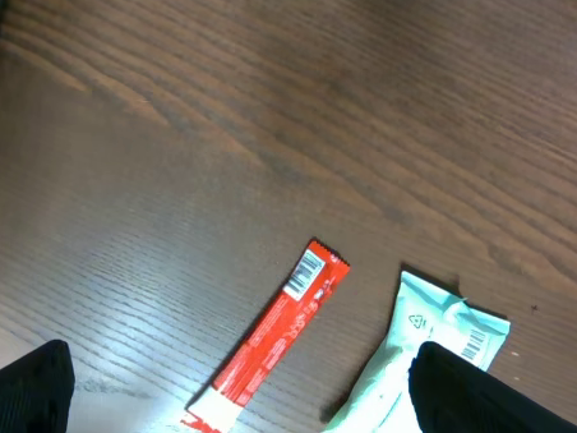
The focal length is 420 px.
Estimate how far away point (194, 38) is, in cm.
28.5
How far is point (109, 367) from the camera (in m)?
0.295
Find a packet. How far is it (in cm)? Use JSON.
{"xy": [375, 422], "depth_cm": 27.0}
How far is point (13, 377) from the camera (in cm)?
7.3
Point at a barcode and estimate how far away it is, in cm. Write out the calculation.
Pixel: (309, 267)
Edge pixels: (290, 294), (316, 256)
Size in the image = √((316 - 290)² + (294 - 256)²) = 46 px
Actual size ≈ 3.1 cm
Depth = focal length × actual size / size in the image = 420 × 3.1 / 46 = 28.3 cm
